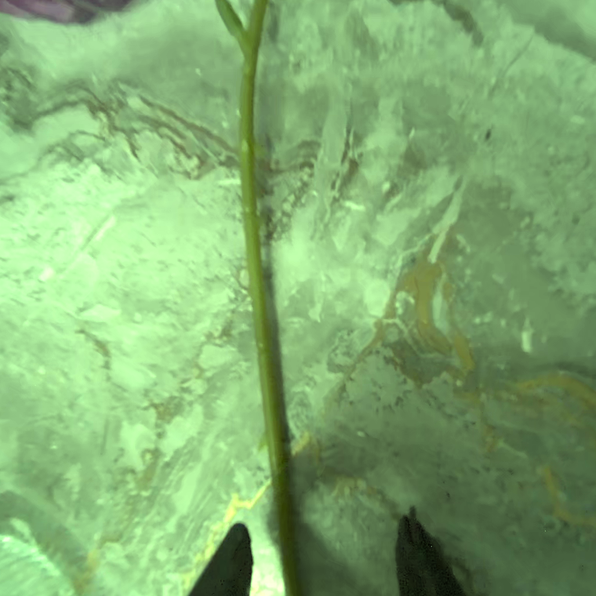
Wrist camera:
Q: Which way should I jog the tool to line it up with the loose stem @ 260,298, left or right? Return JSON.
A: {"value": "left"}
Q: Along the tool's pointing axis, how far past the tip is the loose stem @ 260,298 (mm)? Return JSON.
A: {"value_mm": 41}
